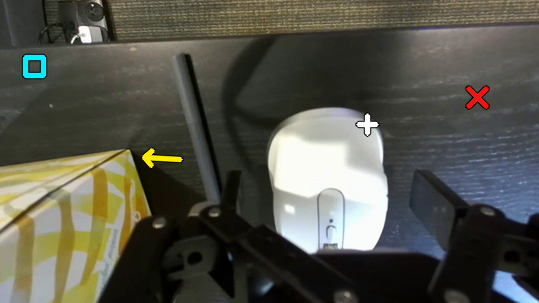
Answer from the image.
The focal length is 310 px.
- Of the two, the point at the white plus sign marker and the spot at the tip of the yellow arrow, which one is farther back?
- the spot at the tip of the yellow arrow
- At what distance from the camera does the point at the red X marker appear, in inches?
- 6.5 inches
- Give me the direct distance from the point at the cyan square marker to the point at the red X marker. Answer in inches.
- 9.4 inches
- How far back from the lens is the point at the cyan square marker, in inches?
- 6.7 inches
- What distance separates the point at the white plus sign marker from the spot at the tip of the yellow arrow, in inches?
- 5.0 inches
